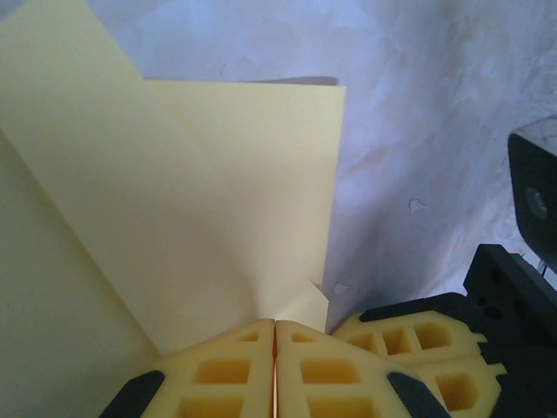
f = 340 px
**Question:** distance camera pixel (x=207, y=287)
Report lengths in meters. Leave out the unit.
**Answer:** 0.081

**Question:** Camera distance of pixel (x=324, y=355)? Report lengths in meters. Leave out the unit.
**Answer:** 0.072

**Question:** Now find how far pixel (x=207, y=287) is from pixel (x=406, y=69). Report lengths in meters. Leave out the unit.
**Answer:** 0.092

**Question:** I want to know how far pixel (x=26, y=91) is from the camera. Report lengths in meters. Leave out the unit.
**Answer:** 0.048

